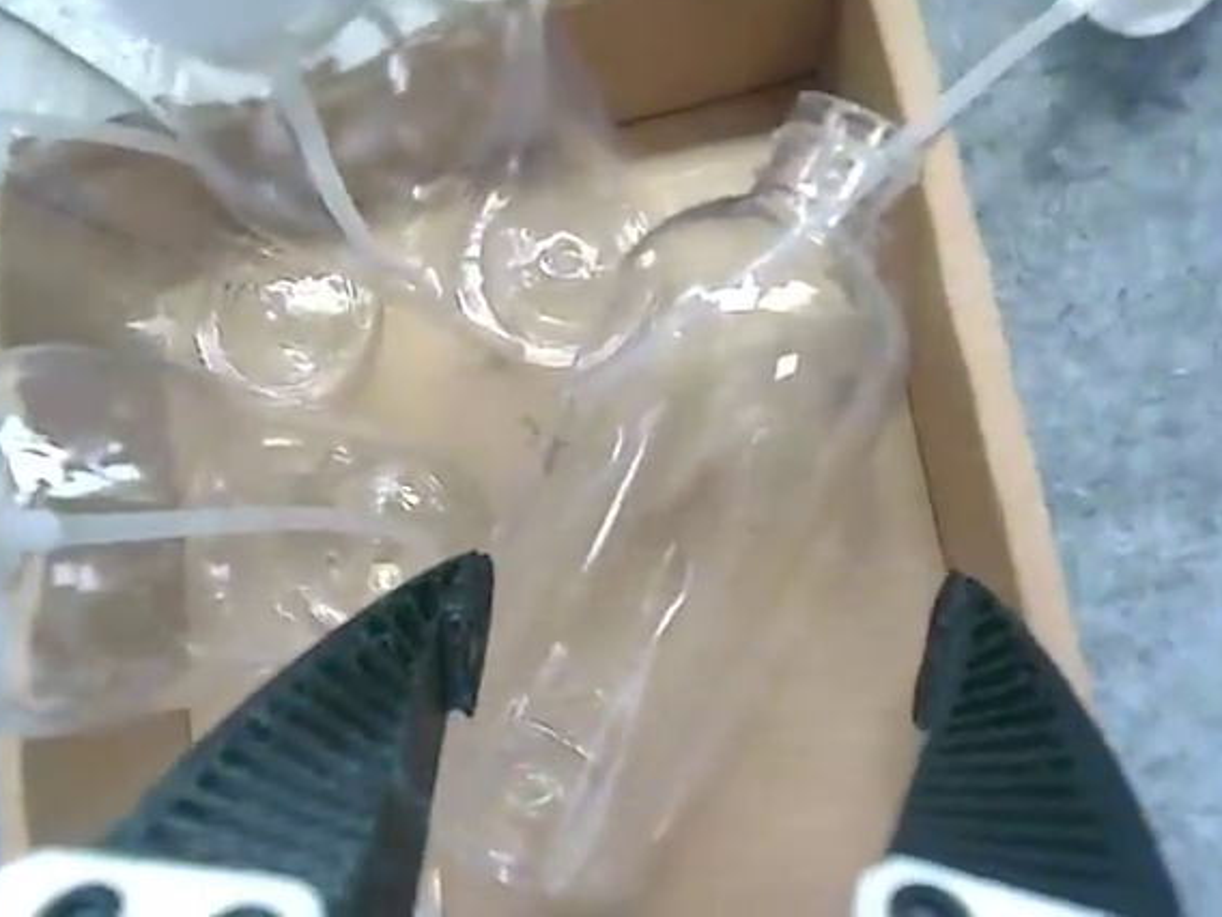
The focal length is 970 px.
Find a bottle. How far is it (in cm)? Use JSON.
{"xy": [592, 692], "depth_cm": 16.8}
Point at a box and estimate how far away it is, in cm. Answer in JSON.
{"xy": [698, 35], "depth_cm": 15.6}
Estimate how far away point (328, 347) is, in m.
0.189
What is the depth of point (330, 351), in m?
0.189
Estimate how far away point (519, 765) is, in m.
0.170
